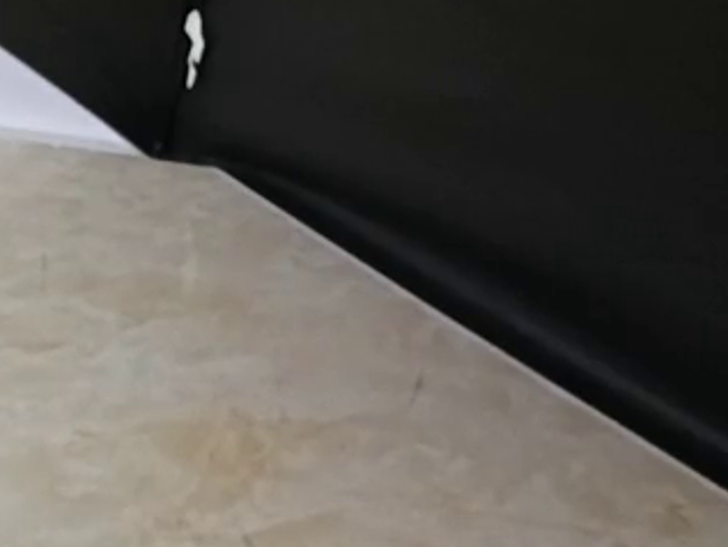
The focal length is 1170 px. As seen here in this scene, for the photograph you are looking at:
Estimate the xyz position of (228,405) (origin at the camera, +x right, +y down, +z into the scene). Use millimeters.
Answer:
(-41, 39, 349)

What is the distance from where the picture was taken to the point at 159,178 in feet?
1.55

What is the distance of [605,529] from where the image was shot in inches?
12.40

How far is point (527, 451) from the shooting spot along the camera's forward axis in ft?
1.12

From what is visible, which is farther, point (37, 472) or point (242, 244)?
point (242, 244)

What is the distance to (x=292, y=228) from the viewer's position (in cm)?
44.7

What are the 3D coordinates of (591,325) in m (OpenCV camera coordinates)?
(0.072, 0.016, 0.368)

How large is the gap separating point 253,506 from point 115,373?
0.07m

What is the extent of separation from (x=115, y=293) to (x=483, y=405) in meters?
0.13

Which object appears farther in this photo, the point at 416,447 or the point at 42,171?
the point at 42,171

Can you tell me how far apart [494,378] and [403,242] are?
67 millimetres

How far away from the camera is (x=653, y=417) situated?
1.156 ft

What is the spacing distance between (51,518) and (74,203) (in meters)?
0.18

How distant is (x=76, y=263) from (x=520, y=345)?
15.8 cm

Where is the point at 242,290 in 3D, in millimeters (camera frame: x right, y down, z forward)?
(-42, 6, 407)

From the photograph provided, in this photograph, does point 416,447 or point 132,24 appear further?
point 132,24

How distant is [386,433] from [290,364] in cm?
4.4

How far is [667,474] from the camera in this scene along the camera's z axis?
0.34 metres

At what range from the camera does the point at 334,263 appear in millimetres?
427

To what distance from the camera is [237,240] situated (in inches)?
17.16

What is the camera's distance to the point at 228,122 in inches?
18.31
